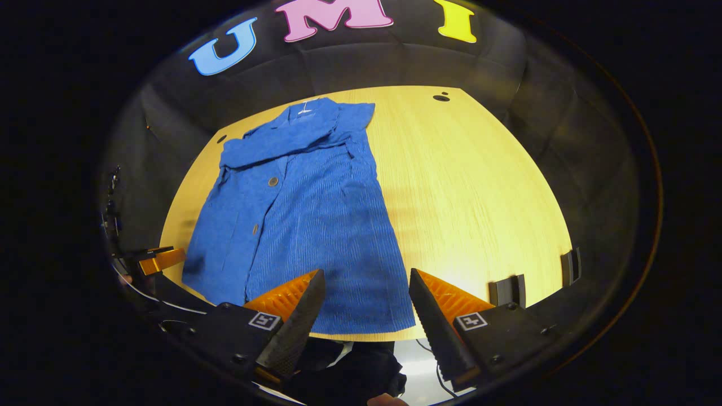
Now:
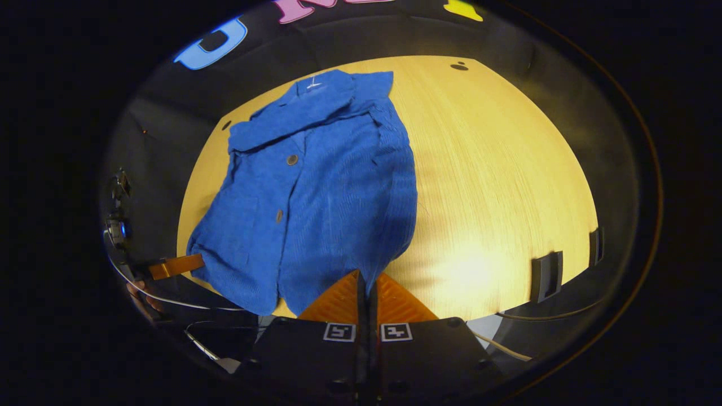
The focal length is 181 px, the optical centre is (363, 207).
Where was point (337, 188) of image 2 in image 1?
[306, 210]
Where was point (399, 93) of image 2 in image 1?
[377, 124]
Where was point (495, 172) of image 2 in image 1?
[454, 201]
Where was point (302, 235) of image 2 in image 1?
[271, 248]
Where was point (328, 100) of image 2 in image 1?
[312, 129]
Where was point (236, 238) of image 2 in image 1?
[216, 245]
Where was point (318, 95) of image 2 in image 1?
[305, 122]
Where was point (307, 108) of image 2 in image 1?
[293, 134]
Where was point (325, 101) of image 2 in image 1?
[309, 129]
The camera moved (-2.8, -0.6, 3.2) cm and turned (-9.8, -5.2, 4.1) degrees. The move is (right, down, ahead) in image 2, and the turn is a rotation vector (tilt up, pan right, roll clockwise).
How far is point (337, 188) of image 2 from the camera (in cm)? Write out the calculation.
Match in image 1: (306, 210)
Lens distortion: small
Without the rotation = (306, 210) rotated by (9.8, 5.2, -4.1) degrees = (322, 183)
Shift in x = 322 - 337 = -15 px
Pixels from centre = 322 - 363 = -41 px
Depth = (focal length * move right - pixels from centre * move ahead) / shift = (181 * (-2.8) - (-41) * 3.2) / (-15) = (-506.8 - (-131.2)) / (-15) = -375.6 / (-15) = 25.0 cm
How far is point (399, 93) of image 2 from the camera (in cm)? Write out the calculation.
Match in image 1: (377, 124)
Lens distortion: too large to triangulate
Depth: about 30.4 cm
